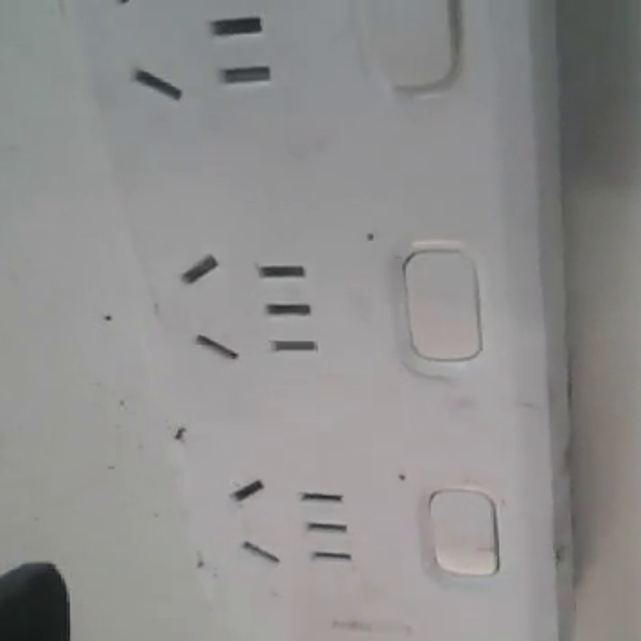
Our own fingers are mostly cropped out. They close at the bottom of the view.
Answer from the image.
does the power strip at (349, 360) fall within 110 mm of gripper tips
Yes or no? yes
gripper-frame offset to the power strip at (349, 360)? 10 mm to the left, 27 mm up, 32 mm forward
